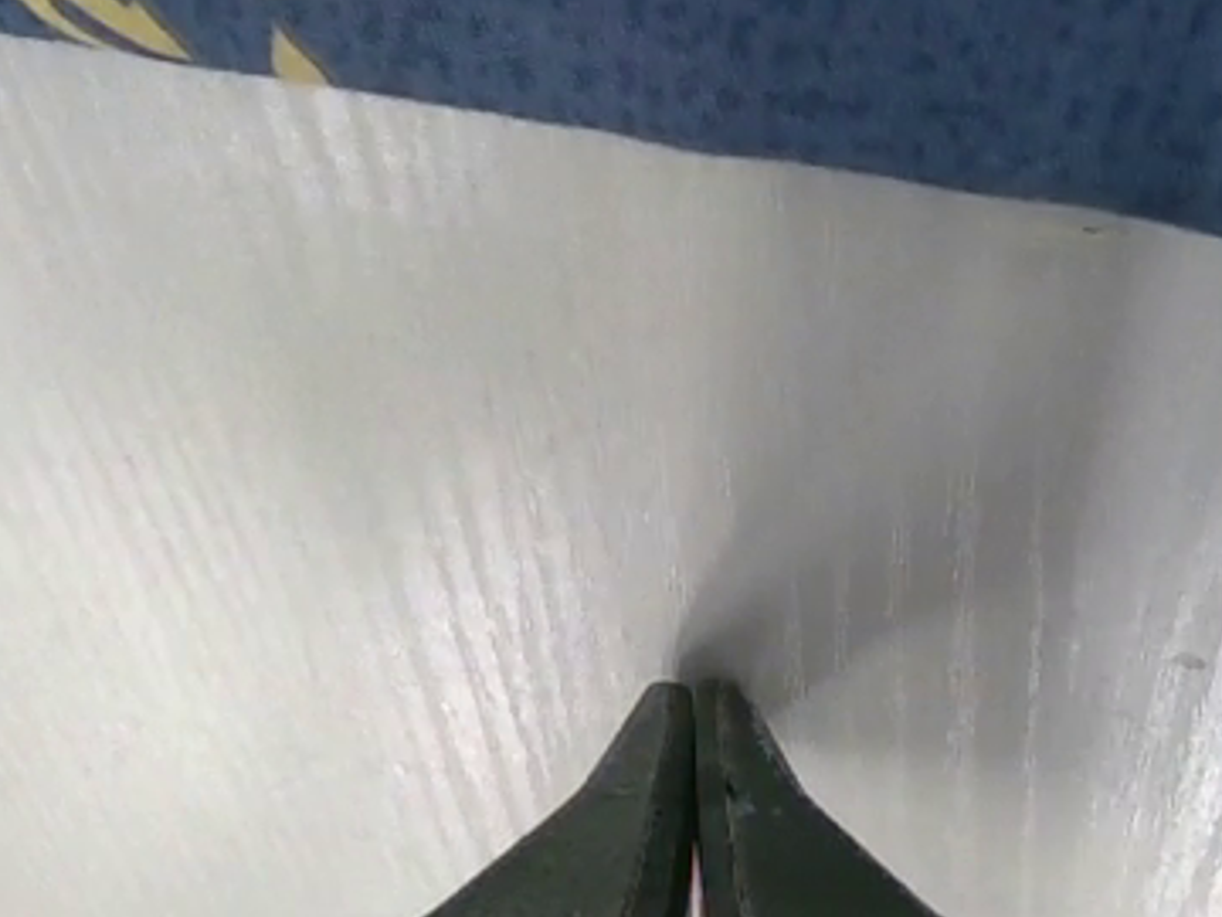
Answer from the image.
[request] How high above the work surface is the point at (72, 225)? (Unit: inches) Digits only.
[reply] 0.0
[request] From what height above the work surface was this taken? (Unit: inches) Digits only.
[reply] 3.7
